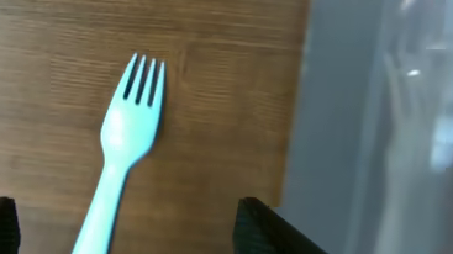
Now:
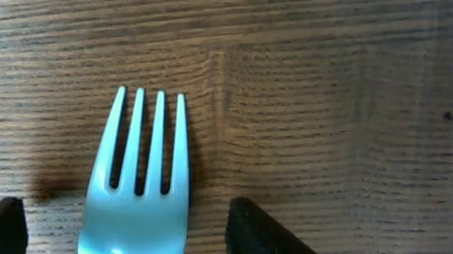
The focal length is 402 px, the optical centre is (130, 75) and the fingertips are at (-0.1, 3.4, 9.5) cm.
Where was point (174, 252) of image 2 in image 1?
[147, 138]
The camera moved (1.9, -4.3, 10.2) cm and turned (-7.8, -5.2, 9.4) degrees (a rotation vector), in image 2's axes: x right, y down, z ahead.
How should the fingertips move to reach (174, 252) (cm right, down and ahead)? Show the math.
Match in image 1: (147, 138)
Lens distortion: small
Without the rotation = (147, 138) rotated by (7.8, 5.2, -9.4) degrees = (189, 77)
Parallax in y = 77 - 252 = -175 px
Pixels from centre = 77 - 75 = 2 px
Depth = (focal length * move down - pixels from centre * move ahead) / parallax = (402 * (-4.3) - 2 * 10.2) / (-175) = (-1728.6 - 20.4) / (-175) = -1749 / (-175) = 10.0 cm
Right of the camera = (x - centre x) * depth / focal length = (174 - 130) * 10.0 / 402 = 1.1 cm
Down from the camera = (y - centre y) * depth / focal length = (252 - 75) * 10.0 / 402 = 4.4 cm
Offset = (right, down, depth) - fingertips = (1.1, 4.4, 10.0) - (-0.1, 3.4, 9.5) = (1.2, 1.0, 0.5) cm
Would closing now pinch that exact spot? maybe
